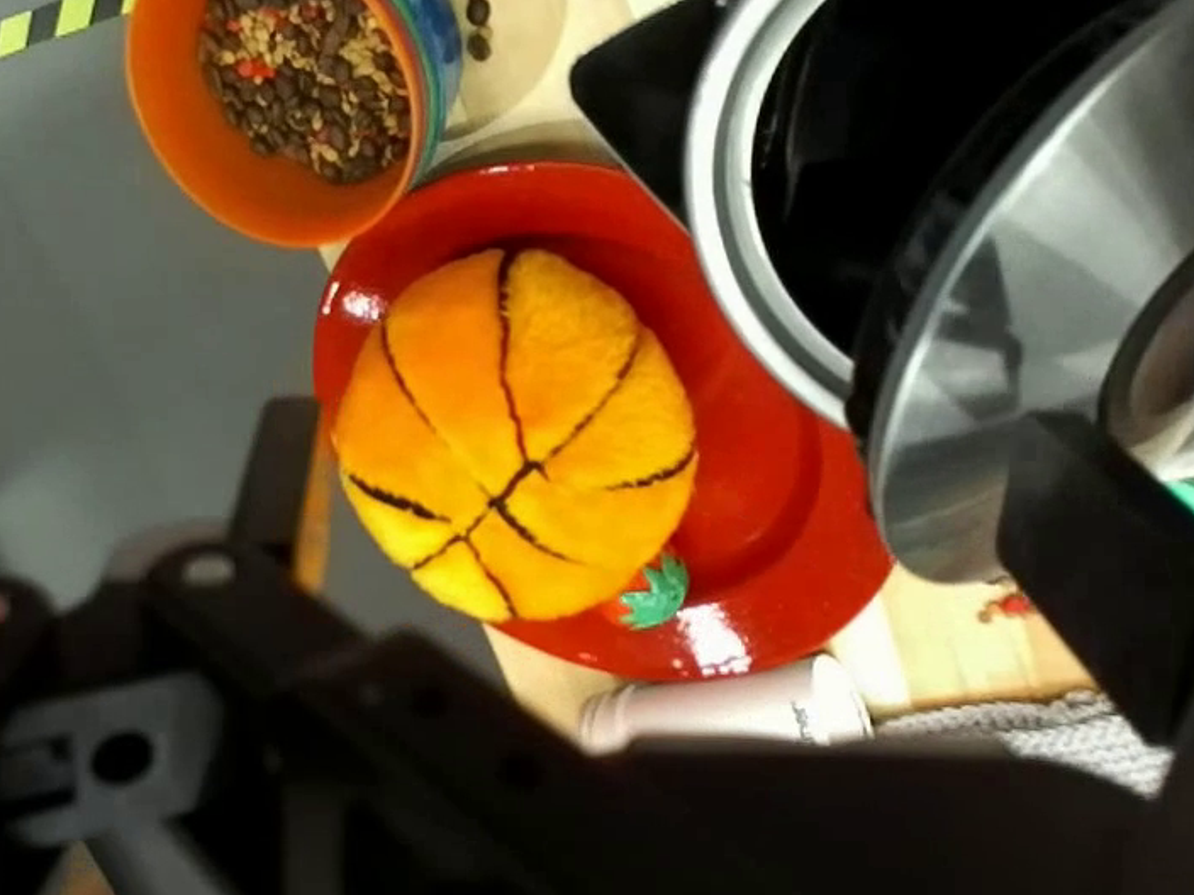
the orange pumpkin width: 13.5 centimeters
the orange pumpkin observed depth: 44.1 centimeters
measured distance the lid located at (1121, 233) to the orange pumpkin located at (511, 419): 29.4 centimeters
